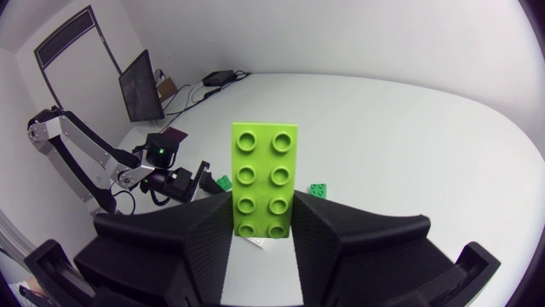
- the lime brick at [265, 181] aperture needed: 32 millimeters
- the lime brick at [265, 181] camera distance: 97 millimeters
